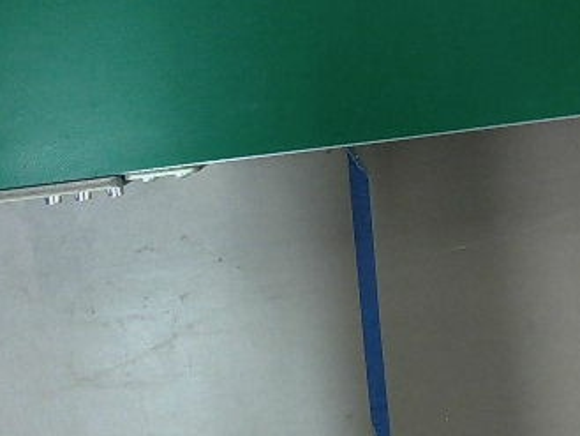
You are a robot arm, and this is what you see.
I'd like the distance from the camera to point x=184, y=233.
Roughly 440 millimetres.
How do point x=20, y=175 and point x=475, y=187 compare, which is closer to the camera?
Point x=20, y=175.
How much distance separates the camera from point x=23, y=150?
Roughly 362 millimetres.
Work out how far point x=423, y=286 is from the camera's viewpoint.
Roughly 444 millimetres.
